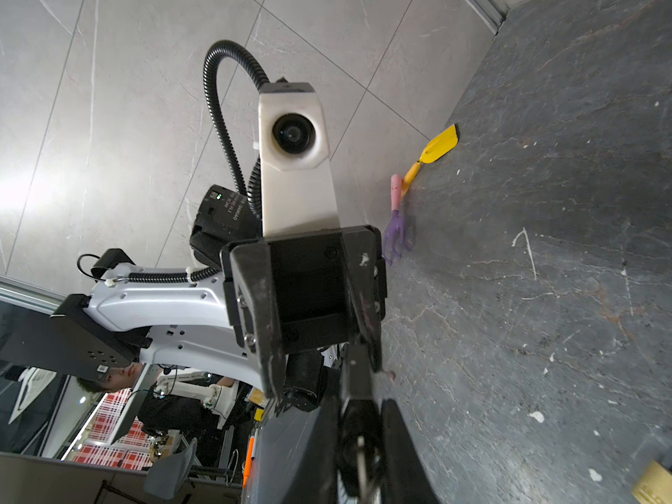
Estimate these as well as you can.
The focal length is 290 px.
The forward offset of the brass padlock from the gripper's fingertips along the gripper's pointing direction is 3 centimetres.
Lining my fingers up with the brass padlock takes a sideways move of 19 centimetres right.
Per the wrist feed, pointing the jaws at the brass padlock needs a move down.
